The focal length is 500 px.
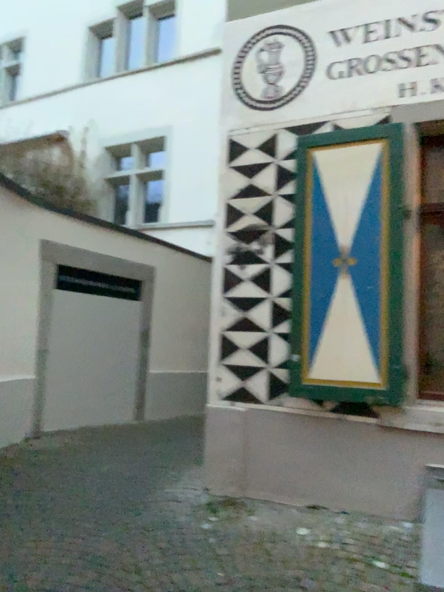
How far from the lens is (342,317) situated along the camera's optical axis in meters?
3.43

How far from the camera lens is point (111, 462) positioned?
429cm

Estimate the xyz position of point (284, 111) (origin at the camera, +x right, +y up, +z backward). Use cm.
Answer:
(50, 140, -388)

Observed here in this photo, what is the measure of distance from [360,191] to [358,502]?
2111 millimetres

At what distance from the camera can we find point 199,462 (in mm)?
4480

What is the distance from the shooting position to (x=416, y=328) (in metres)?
3.30

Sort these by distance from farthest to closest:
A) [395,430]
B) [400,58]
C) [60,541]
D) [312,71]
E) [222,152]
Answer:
[222,152] → [312,71] → [400,58] → [395,430] → [60,541]

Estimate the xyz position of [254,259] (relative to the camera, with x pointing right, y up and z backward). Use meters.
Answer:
(0.26, 0.24, -3.87)

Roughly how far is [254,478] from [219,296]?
1406mm

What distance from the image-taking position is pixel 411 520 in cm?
309

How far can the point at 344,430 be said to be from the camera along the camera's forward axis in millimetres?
3426

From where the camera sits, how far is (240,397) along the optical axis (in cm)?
381

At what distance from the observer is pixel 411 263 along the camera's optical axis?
3.31 meters

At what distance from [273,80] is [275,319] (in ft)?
6.24

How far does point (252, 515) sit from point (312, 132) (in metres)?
2.77

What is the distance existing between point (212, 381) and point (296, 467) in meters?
0.89

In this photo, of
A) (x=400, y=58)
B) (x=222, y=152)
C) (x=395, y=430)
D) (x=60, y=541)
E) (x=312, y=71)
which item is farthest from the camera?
(x=222, y=152)

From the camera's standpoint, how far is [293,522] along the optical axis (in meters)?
3.17

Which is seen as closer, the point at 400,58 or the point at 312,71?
the point at 400,58

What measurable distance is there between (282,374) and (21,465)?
7.39 ft

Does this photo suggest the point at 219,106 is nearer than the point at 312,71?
No

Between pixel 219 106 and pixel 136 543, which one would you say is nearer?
pixel 136 543

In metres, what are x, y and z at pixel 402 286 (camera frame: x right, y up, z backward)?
(1.21, 0.02, -3.30)
